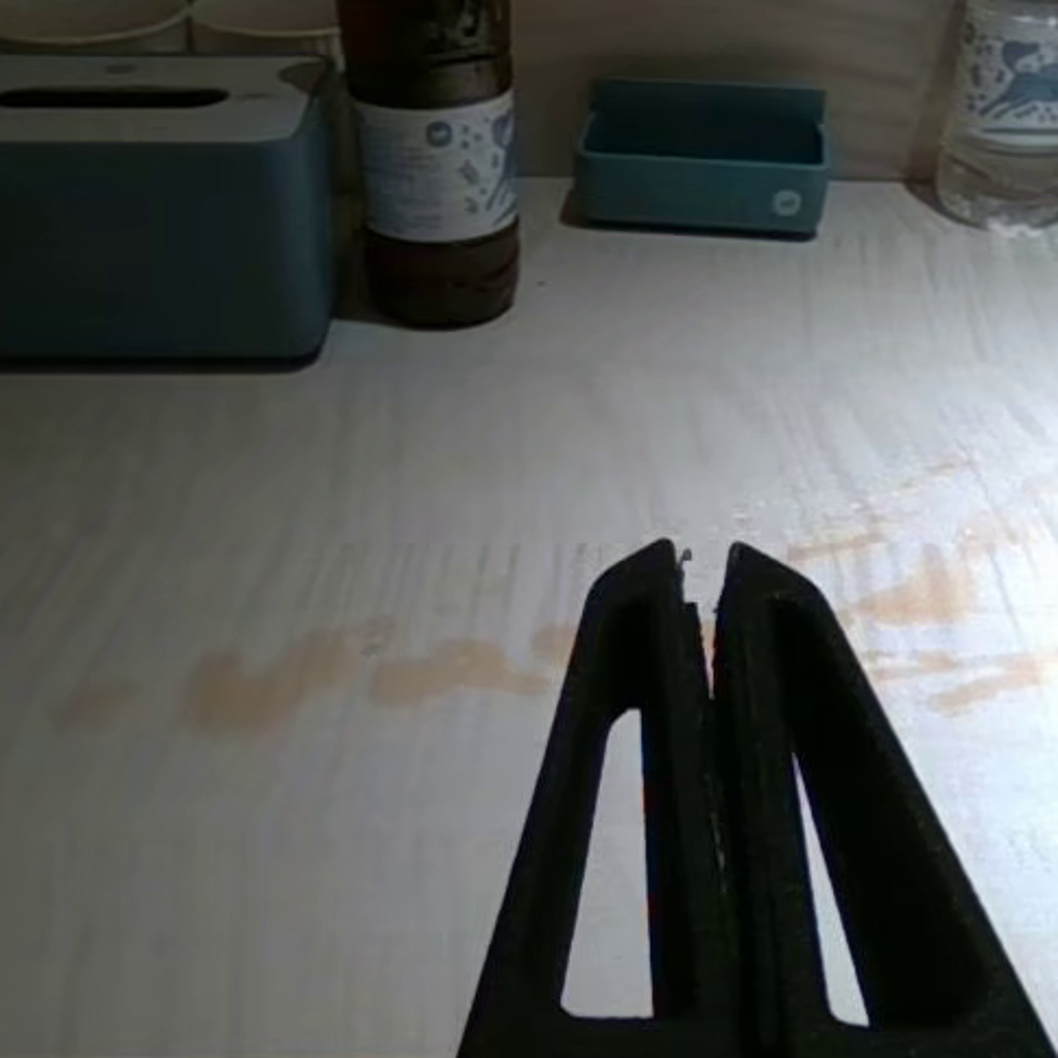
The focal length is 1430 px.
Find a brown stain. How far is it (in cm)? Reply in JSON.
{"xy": [245, 699], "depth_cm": 40.3}
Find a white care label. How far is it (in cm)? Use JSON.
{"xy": [428, 153], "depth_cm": 53.1}
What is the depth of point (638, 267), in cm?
63.4
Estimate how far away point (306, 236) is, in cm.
51.9
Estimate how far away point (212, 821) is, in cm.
36.6
